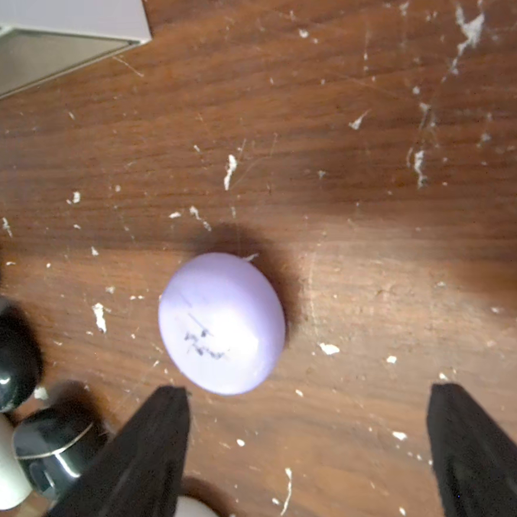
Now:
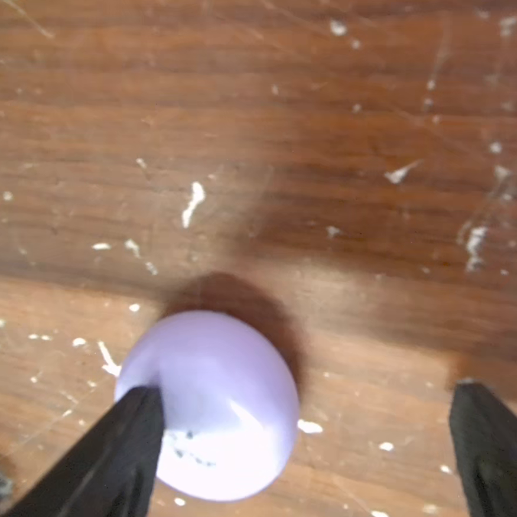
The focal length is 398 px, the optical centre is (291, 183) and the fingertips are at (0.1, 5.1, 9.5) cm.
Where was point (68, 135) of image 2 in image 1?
[153, 137]
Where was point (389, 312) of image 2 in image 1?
[370, 232]
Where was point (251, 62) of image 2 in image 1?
[256, 66]
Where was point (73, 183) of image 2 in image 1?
[156, 171]
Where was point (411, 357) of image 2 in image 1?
[392, 270]
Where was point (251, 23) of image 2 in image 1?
[253, 42]
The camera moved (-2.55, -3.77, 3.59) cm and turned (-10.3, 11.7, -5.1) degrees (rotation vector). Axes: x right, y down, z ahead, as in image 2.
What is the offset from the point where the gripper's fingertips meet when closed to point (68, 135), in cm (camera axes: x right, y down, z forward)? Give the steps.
In image 1: (153, 137)
Lens distortion: small
With the camera's turn undone = (153, 137) rotated by (10.3, -11.7, 5.1) degrees = (54, 35)
Shift in y = 35 - 135 = -100 px
Pixels from centre = 35 - 183 = -148 px
Depth = (focal length * move down - pixels from centre * move ahead) / shift = (398 * (-3.77) - (-148) * 3.59) / (-100) = (-1500.46 - (-531.32)) / (-100) = -969.14 / (-100) = 9.7 cm
Right of the camera = (x - centre x) * depth / focal length = (68 - 291) * 9.7 / 398 = -5.4 cm
Down from the camera = (y - centre y) * depth / focal length = (135 - 183) * 9.7 / 398 = -1.2 cm
From the fingertips = (right, down, depth) - fingertips = (-5.4, -1.2, 9.7) - (0.1, 5.1, 9.5) = (-5.5, -6.3, 0.2) cm
Between the fingers? no
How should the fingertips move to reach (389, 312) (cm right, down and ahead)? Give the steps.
In image 1: (370, 232)
Lens distortion: small
With the camera's turn undone = (370, 232) rotated by (10.3, -11.7, 5.1) degrees = (286, 163)
Shift in y = 163 - 312 = -149 px
Pixels from centre = 163 - 183 = -20 px
Depth = (focal length * move down - pixels from centre * move ahead) / shift = (398 * (-3.77) - (-20) * 3.59) / (-149) = (-1500.46 - (-71.8)) / (-149) = -1428.66 / (-149) = 9.6 cm
Right of the camera ~ 2.4 cm
Down from the camera ~ 2.9 cm
From the fingertips = (right, down, depth) - fingertips = (2.4, 2.9, 9.6) - (0.1, 5.1, 9.5) = (2.3, -2.2, 0.1) cm
Between the fingers? no
